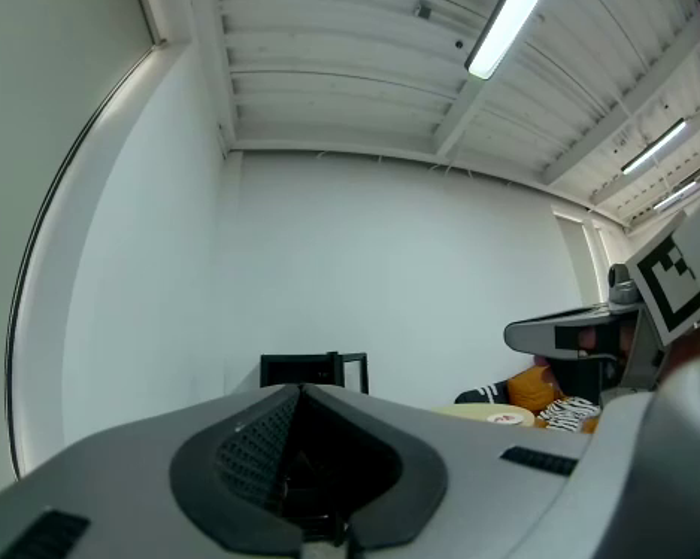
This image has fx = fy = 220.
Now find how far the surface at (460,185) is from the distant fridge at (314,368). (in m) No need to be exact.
About 2.6 m
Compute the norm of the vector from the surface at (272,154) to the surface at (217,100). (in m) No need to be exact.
About 0.8 m
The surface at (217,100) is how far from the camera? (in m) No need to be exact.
About 1.3 m
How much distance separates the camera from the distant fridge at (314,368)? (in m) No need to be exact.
About 1.2 m
